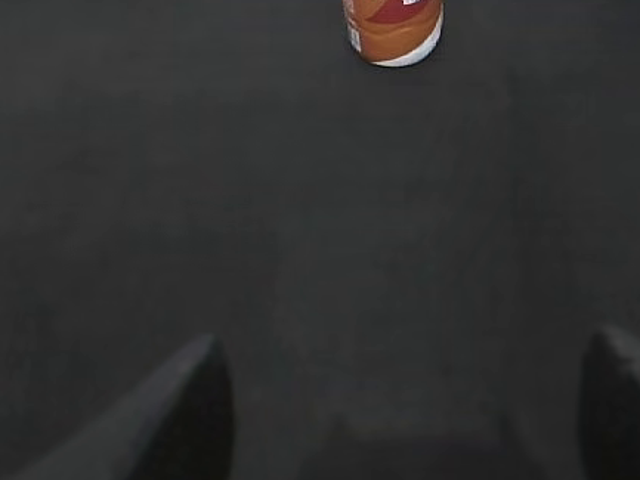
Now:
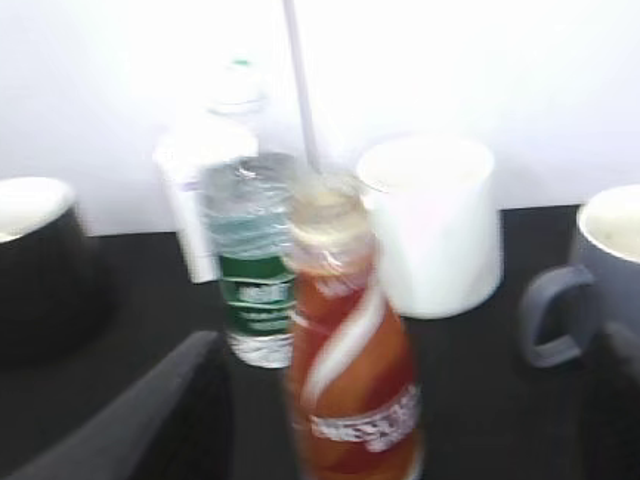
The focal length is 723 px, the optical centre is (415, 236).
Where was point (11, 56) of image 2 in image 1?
out of view
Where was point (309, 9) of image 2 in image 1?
out of view
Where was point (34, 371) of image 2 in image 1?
out of view
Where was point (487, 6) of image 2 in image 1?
out of view
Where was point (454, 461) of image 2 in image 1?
[466, 29]
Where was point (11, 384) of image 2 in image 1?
out of view
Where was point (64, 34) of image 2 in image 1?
out of view
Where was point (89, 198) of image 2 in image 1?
out of view
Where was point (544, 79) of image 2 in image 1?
out of view
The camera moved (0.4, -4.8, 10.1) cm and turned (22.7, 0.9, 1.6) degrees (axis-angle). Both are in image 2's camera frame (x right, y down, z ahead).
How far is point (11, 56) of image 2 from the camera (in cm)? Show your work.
Match in image 1: out of view, so can't triangulate
Estimated depth: about 54.2 cm
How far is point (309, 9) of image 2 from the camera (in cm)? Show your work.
Match in image 1: out of view, so can't triangulate
Estimated depth: about 52.0 cm
